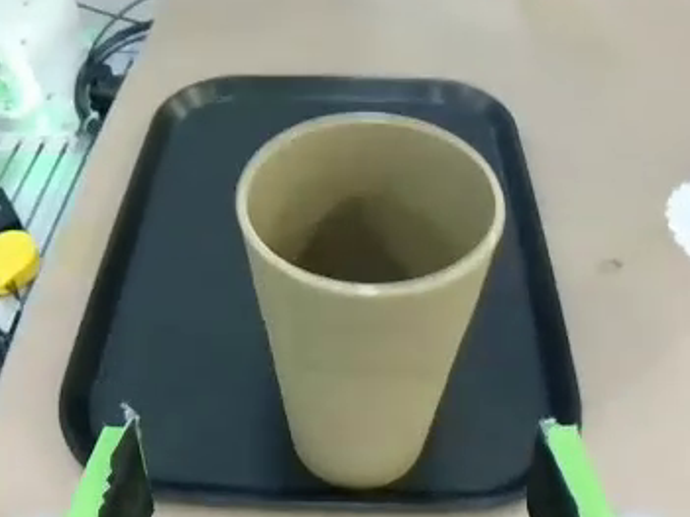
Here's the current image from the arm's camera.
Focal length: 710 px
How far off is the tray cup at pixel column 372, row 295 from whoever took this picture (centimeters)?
Roughly 20.0cm

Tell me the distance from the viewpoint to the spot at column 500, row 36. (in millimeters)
Roughly 614mm

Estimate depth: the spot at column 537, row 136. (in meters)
Roughly 0.512m

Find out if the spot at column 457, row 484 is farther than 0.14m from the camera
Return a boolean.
True

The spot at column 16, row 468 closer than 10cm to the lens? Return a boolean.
False

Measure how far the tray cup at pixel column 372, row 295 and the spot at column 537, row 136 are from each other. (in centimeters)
Roughly 35.5cm

